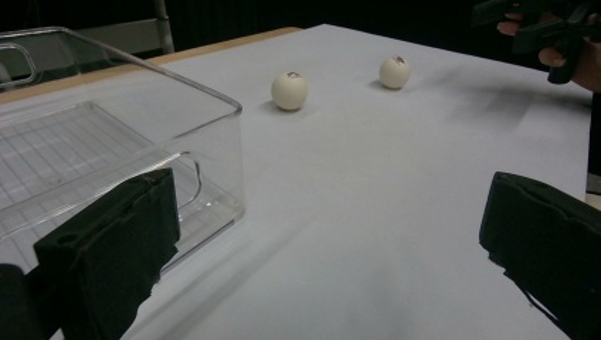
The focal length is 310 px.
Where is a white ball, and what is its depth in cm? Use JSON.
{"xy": [288, 85], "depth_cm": 32.1}
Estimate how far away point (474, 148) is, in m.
0.30
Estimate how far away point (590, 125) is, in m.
0.35
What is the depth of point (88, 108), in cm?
32.2
